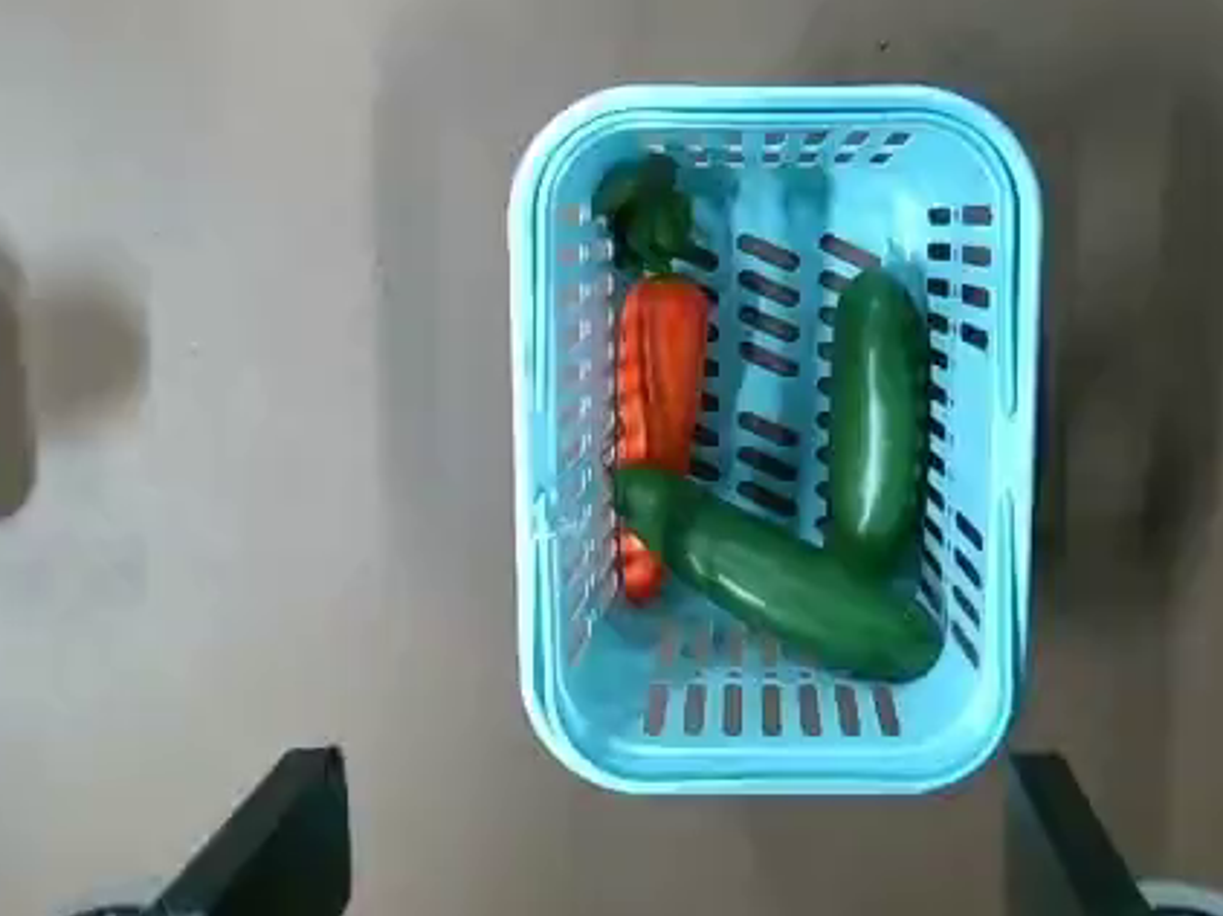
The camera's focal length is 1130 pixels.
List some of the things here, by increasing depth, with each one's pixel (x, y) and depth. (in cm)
1. green cucumber: [763, 575]; 50.8 cm
2. orange bell pepper: [662, 343]; 53.6 cm
3. green cucumber: [879, 346]; 54.0 cm
4. blue plastic basket: [792, 189]; 56.4 cm

